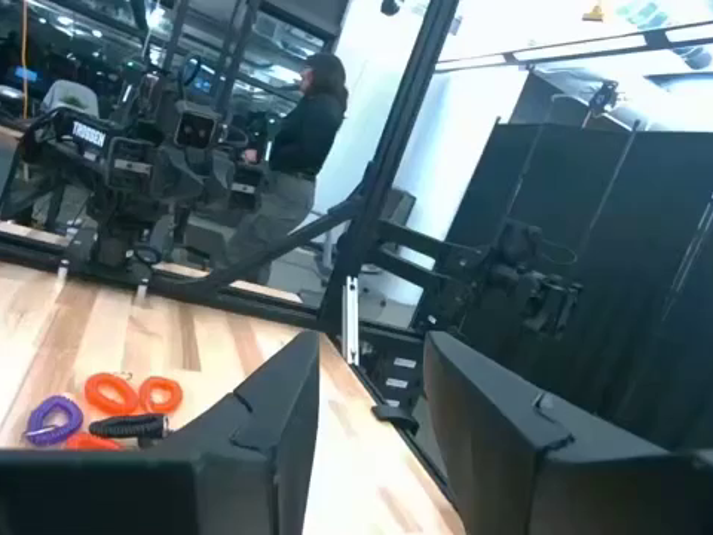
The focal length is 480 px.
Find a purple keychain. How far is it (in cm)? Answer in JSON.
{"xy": [46, 436], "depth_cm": 37.5}
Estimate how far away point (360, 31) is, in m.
3.759
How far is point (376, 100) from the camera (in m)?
3.838
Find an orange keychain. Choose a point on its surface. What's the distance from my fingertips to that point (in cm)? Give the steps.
Where the fingertips would meet: at (375, 356), depth ≈ 11.0 cm
Orange keychain: at (158, 384), depth ≈ 50.0 cm
Ahead = object depth − fingertip depth = 50.0 − 11.0 = 39.0 cm
Right of the fingertips ≈ -19.0 cm
Down from the fingertips ≈ 9.8 cm
Distance = √(ahead² + right² + down²) = √(39.0² + (-19.0)² + 9.8²) = 44.5 cm
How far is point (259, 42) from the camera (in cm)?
362.9
